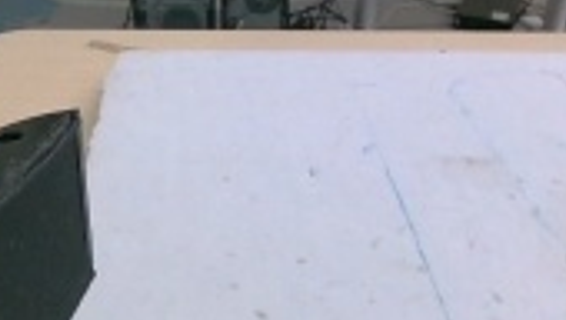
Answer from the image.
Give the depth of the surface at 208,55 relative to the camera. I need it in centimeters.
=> Its depth is about 43.0 centimeters.
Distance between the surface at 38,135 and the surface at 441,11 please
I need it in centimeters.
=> Straight line: 259.0 centimeters.
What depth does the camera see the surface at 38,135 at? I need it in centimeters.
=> About 9.2 centimeters.
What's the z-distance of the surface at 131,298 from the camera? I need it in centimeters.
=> Depth: 24.5 centimeters.
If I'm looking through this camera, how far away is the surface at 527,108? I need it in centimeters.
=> That's 38.1 centimeters.
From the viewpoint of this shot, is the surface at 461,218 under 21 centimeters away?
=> no
